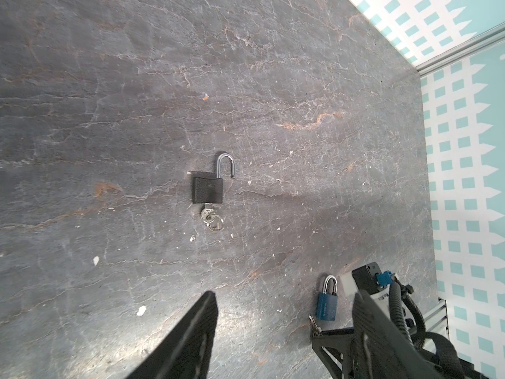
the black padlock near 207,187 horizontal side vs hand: left
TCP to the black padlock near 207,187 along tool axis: 6 inches
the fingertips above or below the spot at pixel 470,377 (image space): above
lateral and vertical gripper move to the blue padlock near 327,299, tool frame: right 3 inches, down 8 inches
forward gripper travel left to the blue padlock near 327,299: 6 inches
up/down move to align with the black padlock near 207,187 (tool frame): down 1 inch
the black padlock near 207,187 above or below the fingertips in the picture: above
